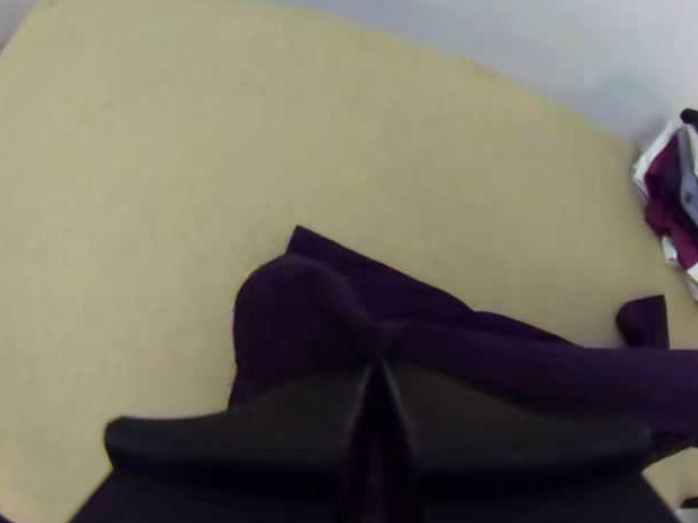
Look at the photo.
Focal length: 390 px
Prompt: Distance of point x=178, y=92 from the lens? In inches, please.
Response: 12.0 inches

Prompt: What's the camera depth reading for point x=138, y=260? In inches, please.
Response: 9.9 inches

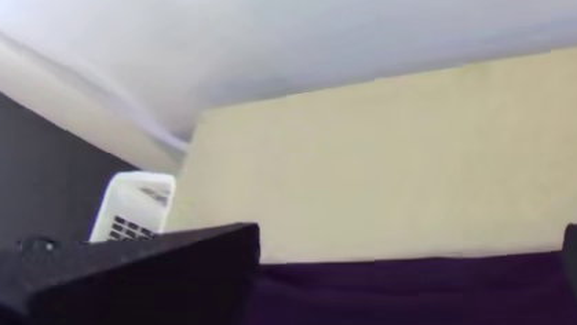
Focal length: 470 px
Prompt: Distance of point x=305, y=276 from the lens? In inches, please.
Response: 21.6 inches

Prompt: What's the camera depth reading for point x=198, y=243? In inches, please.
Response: 3.4 inches

